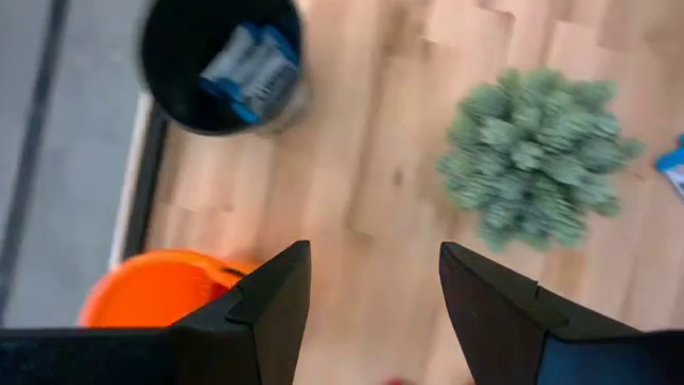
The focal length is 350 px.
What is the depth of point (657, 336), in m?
0.040
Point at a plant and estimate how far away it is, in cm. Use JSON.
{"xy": [540, 150], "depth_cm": 24.2}
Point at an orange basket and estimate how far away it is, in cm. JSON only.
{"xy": [167, 281], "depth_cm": 33.1}
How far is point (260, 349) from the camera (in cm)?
6.0
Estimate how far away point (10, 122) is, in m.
1.370
